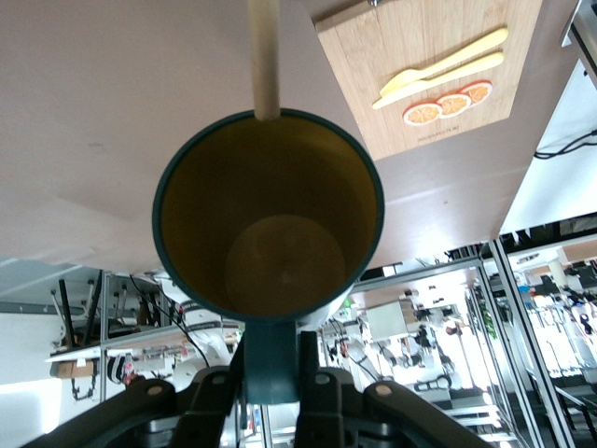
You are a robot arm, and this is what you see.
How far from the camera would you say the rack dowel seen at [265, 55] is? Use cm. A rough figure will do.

Around 12 centimeters

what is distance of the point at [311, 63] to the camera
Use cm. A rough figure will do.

Around 45 centimeters

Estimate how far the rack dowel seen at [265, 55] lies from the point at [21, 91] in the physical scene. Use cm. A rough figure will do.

Around 45 centimeters

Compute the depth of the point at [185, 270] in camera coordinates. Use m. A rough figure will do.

Around 0.14 meters

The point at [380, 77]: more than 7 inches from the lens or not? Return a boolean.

True

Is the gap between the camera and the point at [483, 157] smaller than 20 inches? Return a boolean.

False

